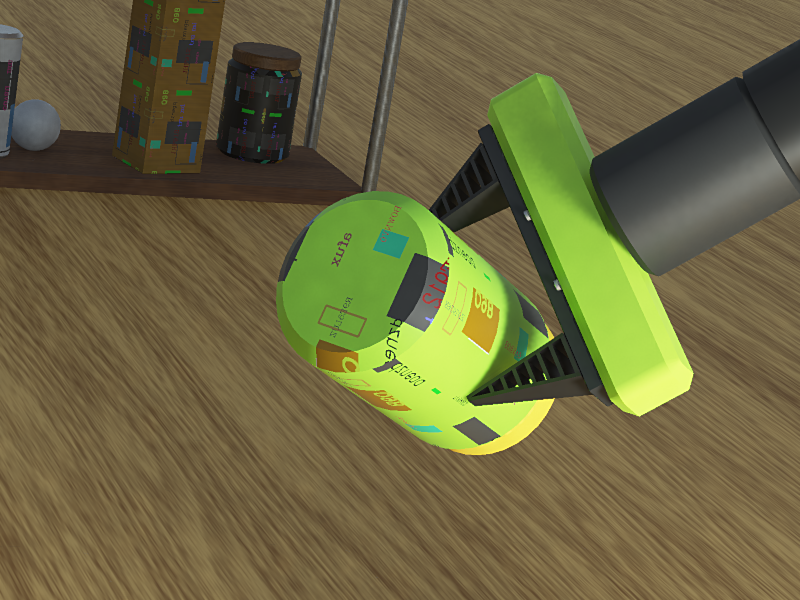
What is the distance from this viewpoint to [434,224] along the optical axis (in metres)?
0.876

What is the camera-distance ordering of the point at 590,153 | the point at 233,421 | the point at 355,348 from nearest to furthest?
the point at 355,348 < the point at 590,153 < the point at 233,421

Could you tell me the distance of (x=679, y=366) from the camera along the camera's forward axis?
0.867 m

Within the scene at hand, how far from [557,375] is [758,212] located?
0.325ft

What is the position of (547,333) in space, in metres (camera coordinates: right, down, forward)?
(0.060, 0.014, 0.952)

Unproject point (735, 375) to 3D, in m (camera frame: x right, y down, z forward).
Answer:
(0.315, 0.071, 2.187)

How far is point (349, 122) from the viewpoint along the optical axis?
115.79 inches

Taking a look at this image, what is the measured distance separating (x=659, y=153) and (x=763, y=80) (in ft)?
0.155

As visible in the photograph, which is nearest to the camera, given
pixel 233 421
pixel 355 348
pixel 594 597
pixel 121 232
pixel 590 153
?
pixel 355 348

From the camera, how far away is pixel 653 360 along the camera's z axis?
34.11 inches

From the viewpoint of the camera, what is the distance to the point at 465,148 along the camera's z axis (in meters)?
2.910

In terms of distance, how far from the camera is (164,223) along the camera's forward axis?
2.357 m

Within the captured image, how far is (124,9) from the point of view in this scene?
340.7cm

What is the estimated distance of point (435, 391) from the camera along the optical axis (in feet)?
2.939

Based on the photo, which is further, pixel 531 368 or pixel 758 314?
pixel 758 314

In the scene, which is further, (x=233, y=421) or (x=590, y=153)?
(x=233, y=421)

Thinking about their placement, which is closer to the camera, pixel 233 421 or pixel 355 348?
pixel 355 348

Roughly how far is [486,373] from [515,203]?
0.227 ft

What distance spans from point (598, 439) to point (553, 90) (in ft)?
3.424

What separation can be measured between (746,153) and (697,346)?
1.402 metres

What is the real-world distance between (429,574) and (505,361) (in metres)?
0.727

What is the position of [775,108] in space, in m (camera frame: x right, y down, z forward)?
(0.140, -0.071, 0.865)

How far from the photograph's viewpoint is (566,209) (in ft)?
2.971
